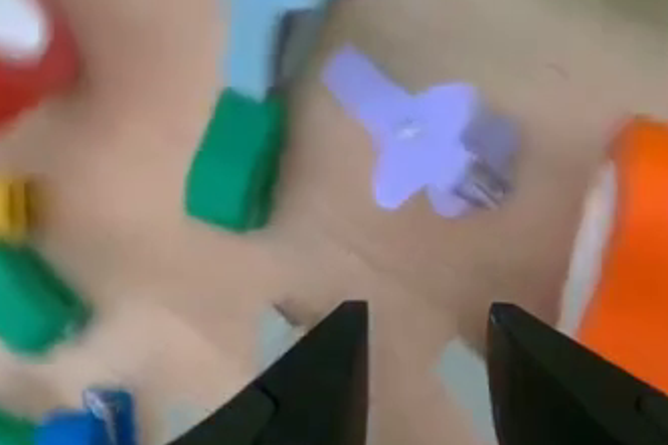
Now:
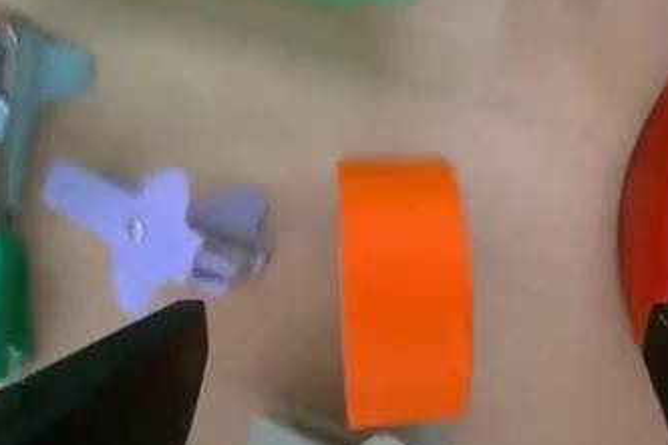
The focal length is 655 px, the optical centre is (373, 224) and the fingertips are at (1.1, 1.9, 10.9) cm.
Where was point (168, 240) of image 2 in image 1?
[436, 149]
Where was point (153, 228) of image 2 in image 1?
[427, 134]
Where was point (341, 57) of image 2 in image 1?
[638, 7]
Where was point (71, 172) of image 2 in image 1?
[356, 60]
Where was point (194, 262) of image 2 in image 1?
[458, 177]
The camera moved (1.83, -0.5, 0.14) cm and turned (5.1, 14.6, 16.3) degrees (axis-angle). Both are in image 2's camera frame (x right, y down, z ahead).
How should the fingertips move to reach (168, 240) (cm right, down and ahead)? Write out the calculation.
Same point in image 1: (436, 149)
Lens distortion: small
Without the rotation = (436, 149) rotated by (-5.1, -14.6, -16.3) degrees = (255, 216)
Disparity in x = 255 − 168 = 87 px
Pixels from centre = 255 − 373 = -118 px
Depth = (focal length × move right − pixels from centre × move ahead) / disparity = (655 × 1.83 − (-118) × 0.14) / 87 = (1198.65 − (-16.52)) / 87 = 1215.17 / 87 = 14.0 cm
Right of the camera = (x − centre x) × depth / focal length = (168 − 373) × 14.0 / 655 = -4.4 cm
Down from the camera = (y − centre y) × depth / focal length = (240 − 224) × 14.0 / 655 = 0.3 cm
From the fingertips = (right, down, depth) − fingertips = (-4.4, 0.3, 14.0) − (1.1, 1.9, 10.9) = (-5.5, -1.6, 3.1) cm
Between the fingers? no
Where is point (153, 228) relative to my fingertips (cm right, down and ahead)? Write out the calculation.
Same point in image 1: (427, 134)
Lens distortion: small
Without the rotation = (427, 134) rotated by (-5.1, -14.6, -16.3) degrees = (242, 204)
Disparity in x = 242 − 153 = 89 px
Pixels from centre = 242 − 373 = -131 px
Depth = (focal length × move right − pixels from centre × move ahead) / disparity = (655 × 1.83 − (-131) × 0.14) / 89 = (1198.65 − (-18.34)) / 89 = 1216.99 / 89 = 13.7 cm
Right of the camera = (x − centre x) × depth / focal length = (153 − 373) × 13.7 / 655 = -4.6 cm
Down from the camera = (y − centre y) × depth / focal length = (228 − 224) × 13.7 / 655 = 0.1 cm
From the fingertips = (right, down, depth) − fingertips = (-4.6, 0.1, 13.7) − (1.1, 1.9, 10.9) = (-5.7, -1.8, 2.8) cm
Between the fingers? no
